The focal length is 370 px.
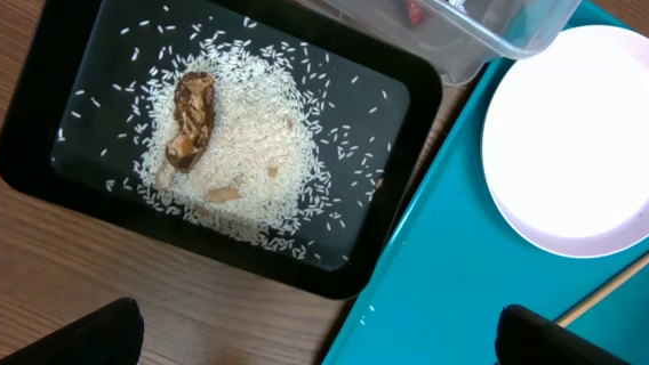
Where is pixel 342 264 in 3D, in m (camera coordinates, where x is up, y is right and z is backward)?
(-0.068, 0.015, -0.310)

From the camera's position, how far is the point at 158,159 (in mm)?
285

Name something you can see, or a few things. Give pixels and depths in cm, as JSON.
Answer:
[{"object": "black tray", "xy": [93, 90], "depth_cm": 27.9}, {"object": "white plate", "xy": [577, 143], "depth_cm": 31.5}, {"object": "brown scrap", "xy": [191, 118], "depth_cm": 26.3}]

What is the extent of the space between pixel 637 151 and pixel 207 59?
36.6 cm

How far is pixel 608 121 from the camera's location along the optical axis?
0.315 meters

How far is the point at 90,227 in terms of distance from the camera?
0.951 feet

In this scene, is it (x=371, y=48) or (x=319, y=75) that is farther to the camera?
(x=319, y=75)

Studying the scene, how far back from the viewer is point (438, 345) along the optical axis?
1.062 feet

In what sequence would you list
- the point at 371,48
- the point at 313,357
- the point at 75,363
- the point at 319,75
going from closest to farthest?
1. the point at 75,363
2. the point at 371,48
3. the point at 319,75
4. the point at 313,357

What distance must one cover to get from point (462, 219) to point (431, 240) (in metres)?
0.032

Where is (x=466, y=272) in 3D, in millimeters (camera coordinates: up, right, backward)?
(-78, 123, -320)

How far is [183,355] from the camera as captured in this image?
306 millimetres

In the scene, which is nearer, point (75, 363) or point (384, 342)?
point (75, 363)

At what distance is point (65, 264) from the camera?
0.290 metres

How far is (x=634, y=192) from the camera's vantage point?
1.052 ft

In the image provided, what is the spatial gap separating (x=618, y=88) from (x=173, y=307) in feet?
1.358

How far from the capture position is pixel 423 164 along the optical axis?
12.17 inches

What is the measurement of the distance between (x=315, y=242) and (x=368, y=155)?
83 mm
